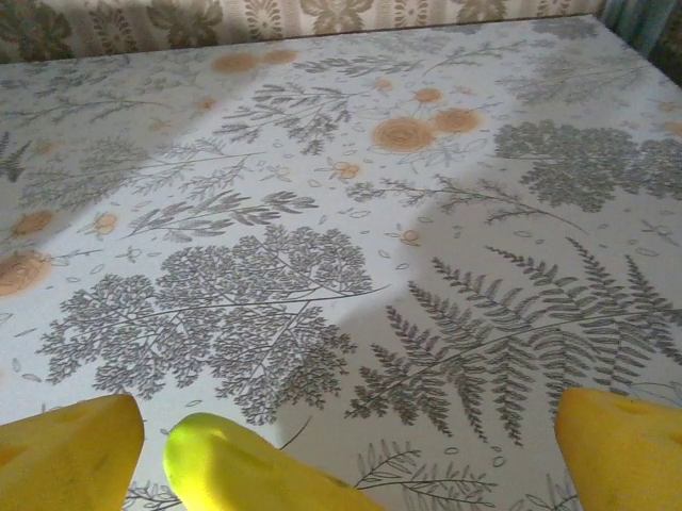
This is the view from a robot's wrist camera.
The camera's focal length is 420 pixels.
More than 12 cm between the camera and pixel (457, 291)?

yes

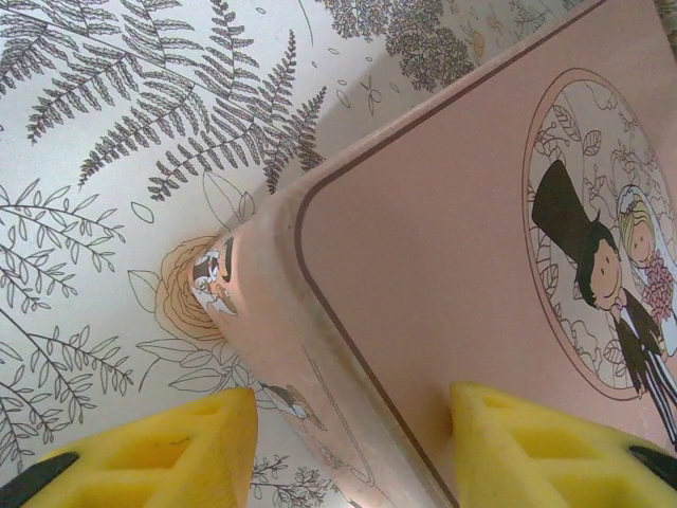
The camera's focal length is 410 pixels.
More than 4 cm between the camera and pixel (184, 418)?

yes

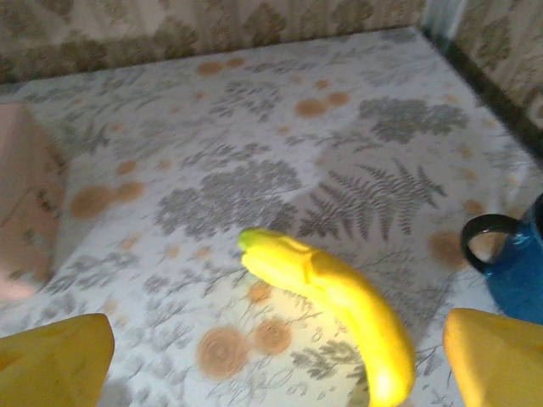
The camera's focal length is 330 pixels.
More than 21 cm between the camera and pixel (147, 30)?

yes

